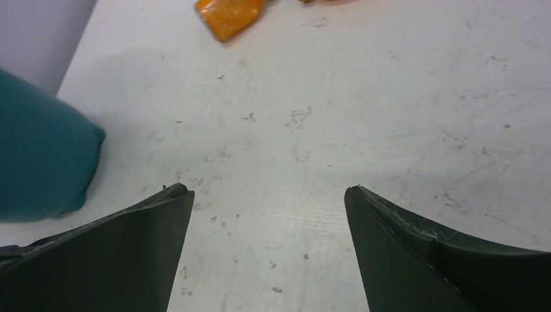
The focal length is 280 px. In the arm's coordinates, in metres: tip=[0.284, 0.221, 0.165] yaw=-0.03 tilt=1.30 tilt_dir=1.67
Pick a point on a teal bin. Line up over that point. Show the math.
Teal bin: at (51, 139)
Going straight down, the gripper lands at: (335, 230)
Error right in the picture ≈ -0.367 m
Error up in the picture ≈ 0.133 m
Picture right, in the arm's axes = (cos(yaw), sin(yaw)) = (cos(-0.03), sin(-0.03)) = (1.000, -0.030)
Picture up, in the arm's axes = (-sin(yaw), cos(yaw)) = (0.030, 1.000)
Move = error right × picture right + error up × picture up = -0.367 × (1.000, -0.030) + 0.133 × (0.030, 1.000) = (-0.363, 0.144) m
New position = tip + move = (0.284, 0.221) + (-0.363, 0.144) = (-0.079, 0.365) m
Distance to move = √((-0.363)² + 0.144²) = 0.391 m
Already lined up (within 0.02 m)? 0.391 ≥ 0.02, so no
